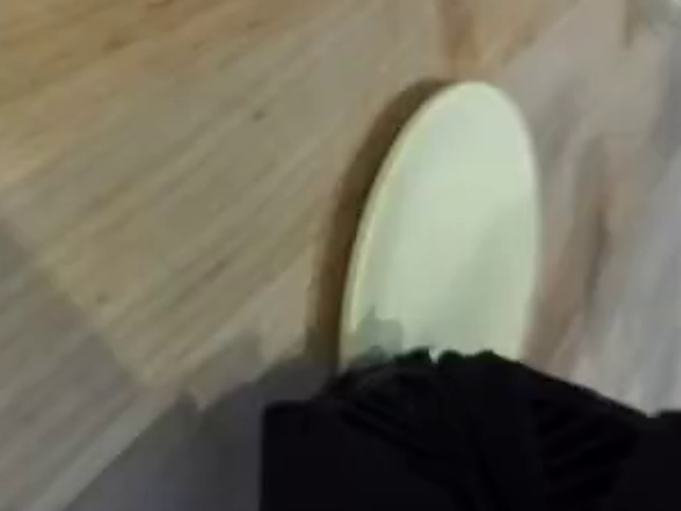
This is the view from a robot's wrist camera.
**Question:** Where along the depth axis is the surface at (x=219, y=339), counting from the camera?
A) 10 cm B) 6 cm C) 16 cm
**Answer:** C

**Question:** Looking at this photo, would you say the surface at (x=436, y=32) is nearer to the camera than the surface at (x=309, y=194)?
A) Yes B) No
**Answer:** B

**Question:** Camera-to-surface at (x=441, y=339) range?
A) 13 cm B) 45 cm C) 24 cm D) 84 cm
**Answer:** C

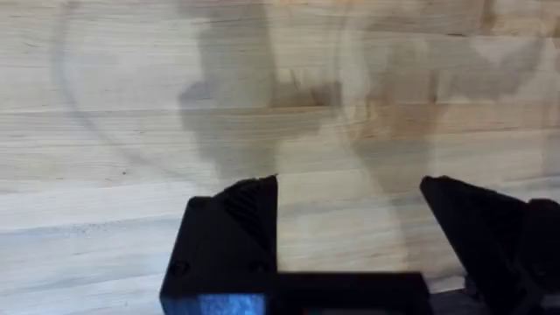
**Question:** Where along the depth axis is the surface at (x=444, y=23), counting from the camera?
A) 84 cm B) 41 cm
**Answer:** B

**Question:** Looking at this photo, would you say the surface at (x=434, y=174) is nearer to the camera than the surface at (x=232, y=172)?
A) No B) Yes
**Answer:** A

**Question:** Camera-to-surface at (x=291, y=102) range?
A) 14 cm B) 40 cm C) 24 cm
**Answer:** B

